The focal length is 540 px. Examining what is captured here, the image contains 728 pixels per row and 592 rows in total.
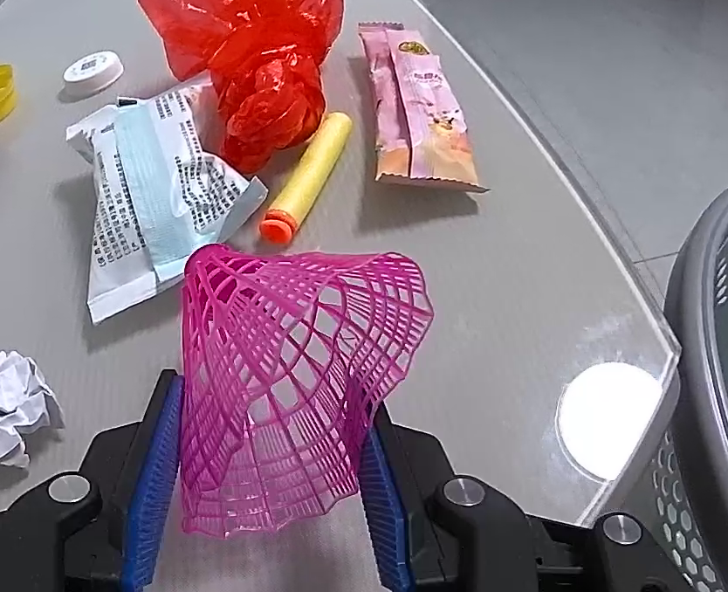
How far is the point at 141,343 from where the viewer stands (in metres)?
0.17

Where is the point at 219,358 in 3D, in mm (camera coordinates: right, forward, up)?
(-29, 106, -13)

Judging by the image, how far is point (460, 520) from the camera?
0.07 m

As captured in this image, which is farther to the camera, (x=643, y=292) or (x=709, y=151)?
(x=709, y=151)

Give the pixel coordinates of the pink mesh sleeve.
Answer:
(302, 395)

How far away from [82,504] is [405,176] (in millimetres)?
157

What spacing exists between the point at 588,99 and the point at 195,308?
1.71m

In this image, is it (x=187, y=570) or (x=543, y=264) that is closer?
(x=187, y=570)

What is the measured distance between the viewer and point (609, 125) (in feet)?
4.70

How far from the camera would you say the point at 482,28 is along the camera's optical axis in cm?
183.1

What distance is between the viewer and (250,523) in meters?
0.12

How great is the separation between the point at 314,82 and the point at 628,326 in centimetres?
14.7

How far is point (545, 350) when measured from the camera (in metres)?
0.16

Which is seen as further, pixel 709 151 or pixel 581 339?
pixel 709 151

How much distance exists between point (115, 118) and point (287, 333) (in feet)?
0.50

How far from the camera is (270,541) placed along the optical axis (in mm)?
133

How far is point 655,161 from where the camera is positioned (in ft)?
4.36

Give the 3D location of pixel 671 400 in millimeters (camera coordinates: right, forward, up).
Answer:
(103, 155, -35)
